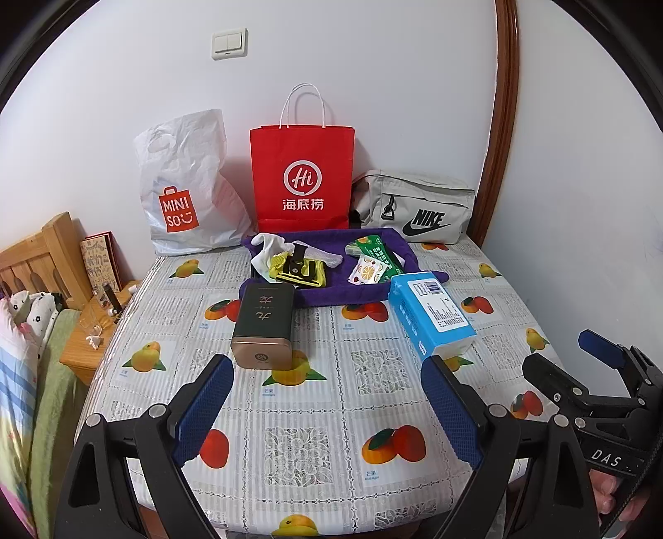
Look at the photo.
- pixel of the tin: (265, 326)
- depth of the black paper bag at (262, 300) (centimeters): black paper bag not visible
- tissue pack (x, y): (430, 315)
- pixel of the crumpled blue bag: not visible
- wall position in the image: (373, 75)
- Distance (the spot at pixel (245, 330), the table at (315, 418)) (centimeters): 15
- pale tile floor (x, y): not in view
